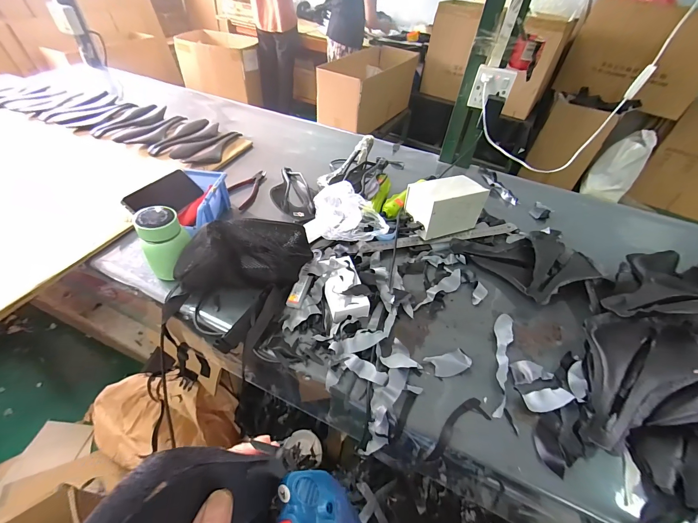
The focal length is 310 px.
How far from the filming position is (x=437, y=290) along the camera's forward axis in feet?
1.900

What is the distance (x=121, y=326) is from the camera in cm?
124.1

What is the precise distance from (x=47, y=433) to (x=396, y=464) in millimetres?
1323

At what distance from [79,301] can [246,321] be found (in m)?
1.285

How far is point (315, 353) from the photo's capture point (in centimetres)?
48.3

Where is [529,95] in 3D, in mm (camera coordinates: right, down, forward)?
(1312, -1208, 2227)

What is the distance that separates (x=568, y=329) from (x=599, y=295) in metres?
0.098

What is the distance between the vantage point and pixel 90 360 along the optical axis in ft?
4.355

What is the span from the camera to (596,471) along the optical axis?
15.67 inches

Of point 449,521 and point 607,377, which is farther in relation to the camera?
point 449,521

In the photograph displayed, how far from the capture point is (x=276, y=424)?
961 millimetres

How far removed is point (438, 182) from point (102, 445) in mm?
1358

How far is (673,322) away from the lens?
1.608 ft

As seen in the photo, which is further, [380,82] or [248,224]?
[380,82]

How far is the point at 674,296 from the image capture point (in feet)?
1.693

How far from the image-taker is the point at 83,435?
1.098 m

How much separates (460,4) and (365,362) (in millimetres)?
2627

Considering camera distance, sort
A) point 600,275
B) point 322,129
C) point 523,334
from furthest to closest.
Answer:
point 322,129
point 600,275
point 523,334

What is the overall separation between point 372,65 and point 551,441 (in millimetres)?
2729

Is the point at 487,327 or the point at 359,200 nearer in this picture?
the point at 487,327

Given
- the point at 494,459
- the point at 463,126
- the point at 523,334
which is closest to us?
the point at 494,459

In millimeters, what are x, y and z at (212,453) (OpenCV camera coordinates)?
(-72, 101, 160)

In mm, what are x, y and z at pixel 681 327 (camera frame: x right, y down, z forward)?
(510, 102, 470)
